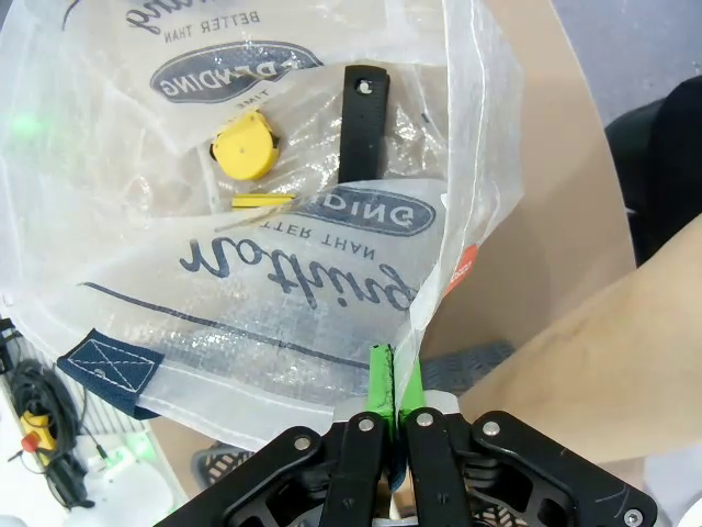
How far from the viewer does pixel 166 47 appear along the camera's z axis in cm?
22.6

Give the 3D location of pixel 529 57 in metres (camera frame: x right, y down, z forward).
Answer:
(0.172, -0.207, 0.320)

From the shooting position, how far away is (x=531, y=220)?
1.134 ft

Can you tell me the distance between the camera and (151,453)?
2.095 feet

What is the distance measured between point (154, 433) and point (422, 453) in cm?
49.1

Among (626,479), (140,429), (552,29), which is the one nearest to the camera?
(552,29)

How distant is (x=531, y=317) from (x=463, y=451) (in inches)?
12.04

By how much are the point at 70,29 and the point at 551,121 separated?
0.406 meters

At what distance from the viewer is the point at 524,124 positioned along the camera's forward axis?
33.3cm

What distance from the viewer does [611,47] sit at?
102.0 cm

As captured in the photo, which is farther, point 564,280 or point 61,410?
point 61,410

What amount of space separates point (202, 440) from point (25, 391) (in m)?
0.580

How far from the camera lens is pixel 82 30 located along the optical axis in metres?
0.190

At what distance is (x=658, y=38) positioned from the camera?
38.16 inches

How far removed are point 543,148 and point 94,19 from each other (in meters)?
0.387

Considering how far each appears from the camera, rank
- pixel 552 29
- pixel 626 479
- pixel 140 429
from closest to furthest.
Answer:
pixel 552 29 → pixel 626 479 → pixel 140 429

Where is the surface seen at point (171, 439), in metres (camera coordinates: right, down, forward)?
(-0.234, 0.218, 0.450)

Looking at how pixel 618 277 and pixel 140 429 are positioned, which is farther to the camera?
pixel 140 429

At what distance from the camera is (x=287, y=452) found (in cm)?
9.2

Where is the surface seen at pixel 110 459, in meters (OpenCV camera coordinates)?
(-0.470, 0.365, 0.614)

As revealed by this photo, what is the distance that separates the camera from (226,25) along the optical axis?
0.210 meters

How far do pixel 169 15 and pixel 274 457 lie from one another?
266 millimetres
